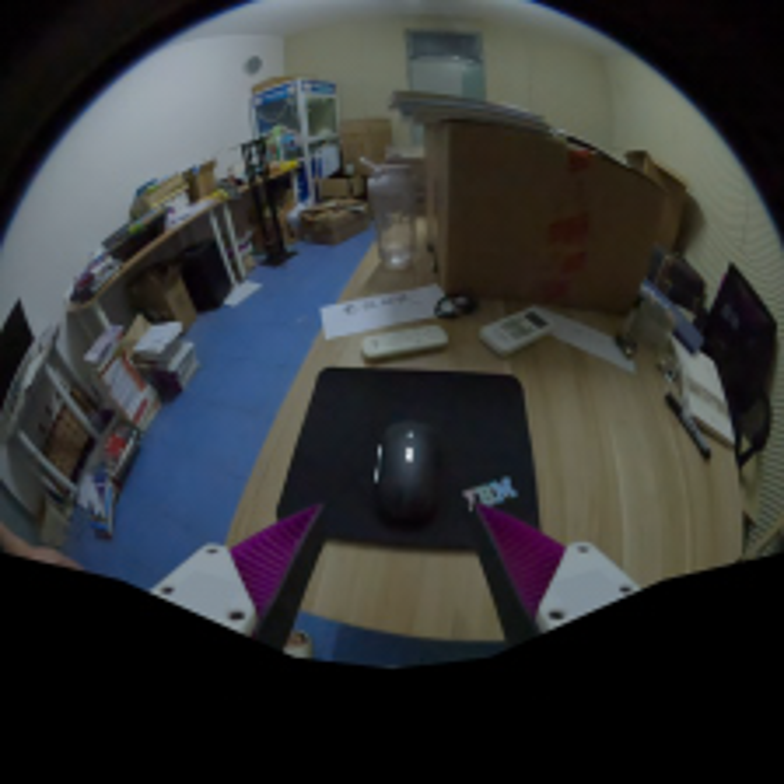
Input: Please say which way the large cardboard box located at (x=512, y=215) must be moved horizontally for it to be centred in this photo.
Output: left
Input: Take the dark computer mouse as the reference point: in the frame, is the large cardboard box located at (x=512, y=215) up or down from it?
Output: up
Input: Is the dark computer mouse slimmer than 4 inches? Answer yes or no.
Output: yes
